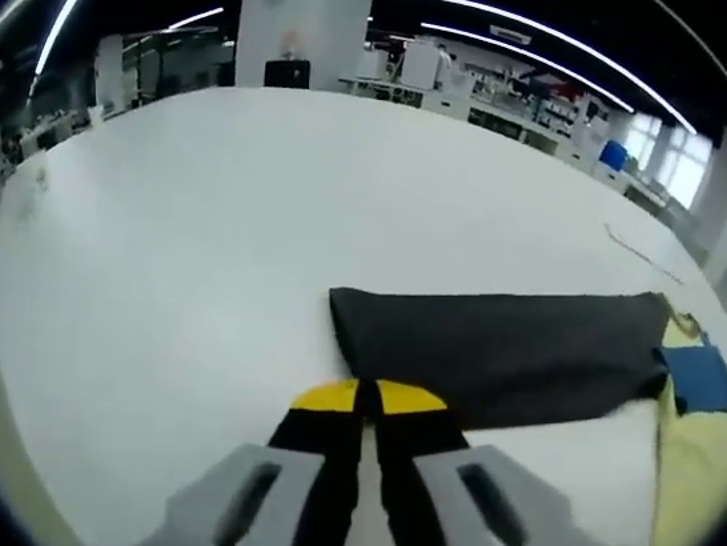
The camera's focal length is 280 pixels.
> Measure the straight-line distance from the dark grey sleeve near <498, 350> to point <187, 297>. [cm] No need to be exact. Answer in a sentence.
It's about 21 cm.
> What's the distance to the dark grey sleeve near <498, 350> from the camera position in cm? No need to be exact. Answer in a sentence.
The dark grey sleeve near <498, 350> sits about 16 cm away.
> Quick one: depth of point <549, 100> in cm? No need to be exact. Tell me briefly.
About 410 cm.
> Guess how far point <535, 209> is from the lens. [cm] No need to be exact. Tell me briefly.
Close to 37 cm.
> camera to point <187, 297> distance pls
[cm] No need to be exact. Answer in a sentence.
It's 17 cm away.
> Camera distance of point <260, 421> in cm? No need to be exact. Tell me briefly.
Somewhere near 12 cm.
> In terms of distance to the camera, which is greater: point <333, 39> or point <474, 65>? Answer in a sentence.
I'd go with point <474, 65>.
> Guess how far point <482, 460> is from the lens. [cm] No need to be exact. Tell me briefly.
6 cm or so.
